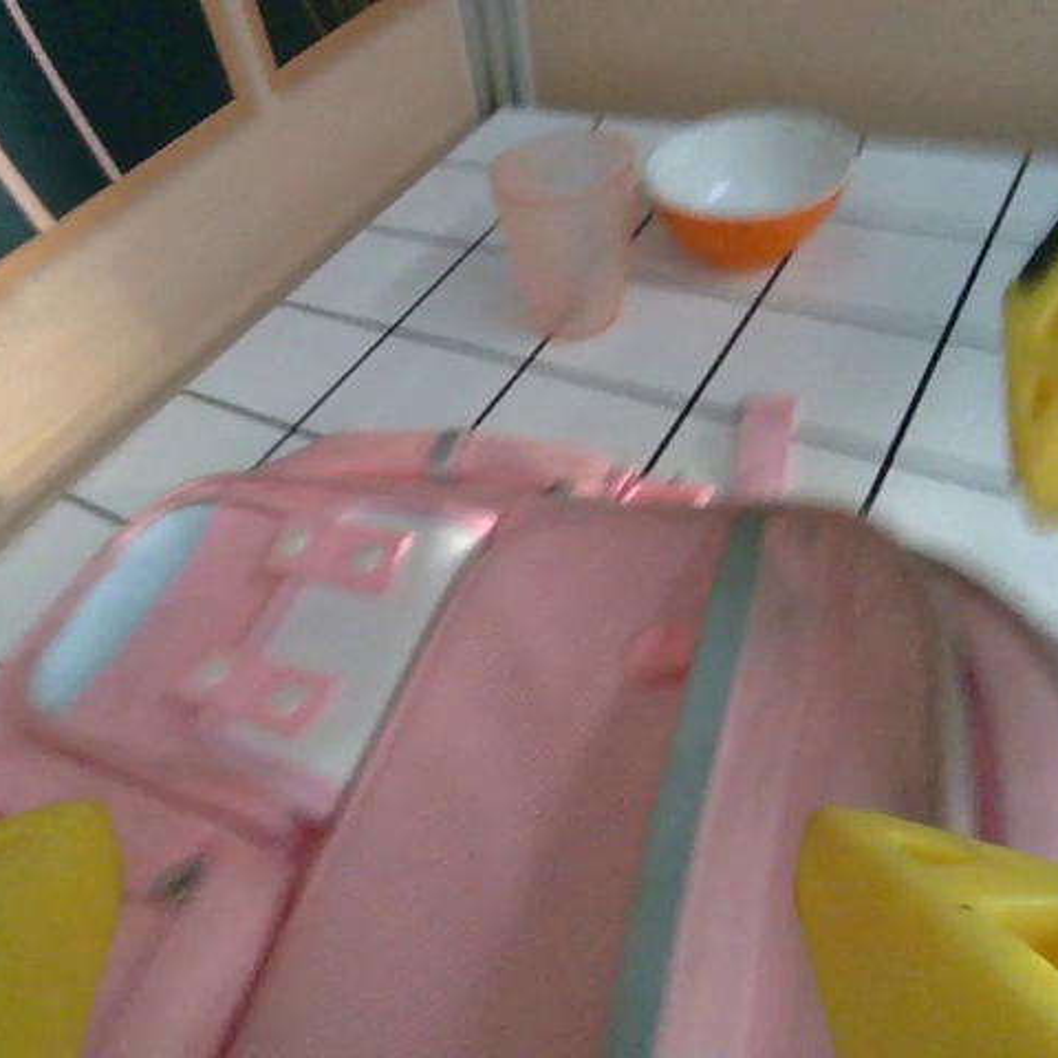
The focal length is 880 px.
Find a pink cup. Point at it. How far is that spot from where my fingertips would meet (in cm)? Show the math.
Where the fingertips would meet: pixel (456, 851), depth ≈ 9.4 cm
Pink cup: pixel (596, 166), depth ≈ 47.4 cm
Ahead = object depth - fingertip depth = 47.4 - 9.4 = 38.0 cm
Right of the fingertips ≈ 8.2 cm
Down from the fingertips ≈ -23.4 cm
Total distance = √(ahead² + right² + down²) = √(38.0² + 8.2² + (-23.4)²) = 45.4 cm
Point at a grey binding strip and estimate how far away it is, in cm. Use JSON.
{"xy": [640, 986], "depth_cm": 18.2}
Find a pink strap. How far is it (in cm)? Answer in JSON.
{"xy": [768, 417], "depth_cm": 44.1}
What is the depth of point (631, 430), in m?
0.455
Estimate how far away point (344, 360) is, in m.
0.544
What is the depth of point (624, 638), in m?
0.249
